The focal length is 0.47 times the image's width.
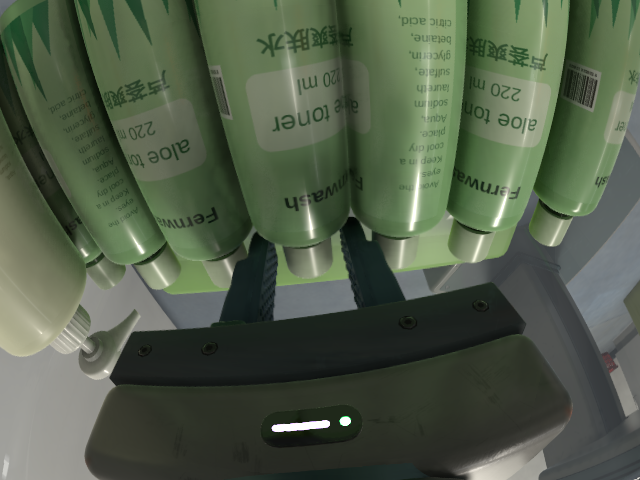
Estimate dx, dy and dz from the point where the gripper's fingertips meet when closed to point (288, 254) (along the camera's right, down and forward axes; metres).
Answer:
(-0.008, 0.007, -0.019)

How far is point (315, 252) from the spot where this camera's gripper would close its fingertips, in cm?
2.4

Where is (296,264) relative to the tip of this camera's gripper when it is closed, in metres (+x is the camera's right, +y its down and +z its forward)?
(-0.005, 0.012, -0.017)

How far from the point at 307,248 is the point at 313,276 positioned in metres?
0.020

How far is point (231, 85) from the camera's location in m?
0.080

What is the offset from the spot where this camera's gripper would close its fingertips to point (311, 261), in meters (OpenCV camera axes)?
(0.003, 0.011, -0.020)

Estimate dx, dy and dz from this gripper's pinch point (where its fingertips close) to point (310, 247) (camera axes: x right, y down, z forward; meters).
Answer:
(0.003, 0.004, -0.026)

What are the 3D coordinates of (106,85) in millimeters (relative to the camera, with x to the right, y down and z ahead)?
(-71, -51, 72)

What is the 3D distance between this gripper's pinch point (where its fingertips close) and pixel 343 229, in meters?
0.026

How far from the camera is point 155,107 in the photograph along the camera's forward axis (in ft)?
0.262

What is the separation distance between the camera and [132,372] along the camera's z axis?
0.205ft

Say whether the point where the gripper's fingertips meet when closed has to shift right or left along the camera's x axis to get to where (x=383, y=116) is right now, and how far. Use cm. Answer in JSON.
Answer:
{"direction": "right", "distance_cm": 2.7}

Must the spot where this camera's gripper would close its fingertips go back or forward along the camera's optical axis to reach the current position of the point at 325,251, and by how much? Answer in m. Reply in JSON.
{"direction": "back", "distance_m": 0.019}

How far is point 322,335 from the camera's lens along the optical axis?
0.230 feet

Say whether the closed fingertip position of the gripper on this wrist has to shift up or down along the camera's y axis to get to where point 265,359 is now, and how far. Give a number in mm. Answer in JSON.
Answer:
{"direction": "down", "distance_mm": 28}

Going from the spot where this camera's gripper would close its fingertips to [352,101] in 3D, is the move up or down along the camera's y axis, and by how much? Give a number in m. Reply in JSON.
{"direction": "up", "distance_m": 0.047}

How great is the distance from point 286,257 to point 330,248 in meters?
0.022

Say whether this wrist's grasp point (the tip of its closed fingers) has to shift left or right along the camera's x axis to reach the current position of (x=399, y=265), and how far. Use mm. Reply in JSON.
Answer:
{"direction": "right", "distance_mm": 48}

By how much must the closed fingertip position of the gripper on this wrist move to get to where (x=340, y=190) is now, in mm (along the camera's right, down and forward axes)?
(15, -19, -49)

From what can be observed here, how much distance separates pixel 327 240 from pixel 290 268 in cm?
2.6
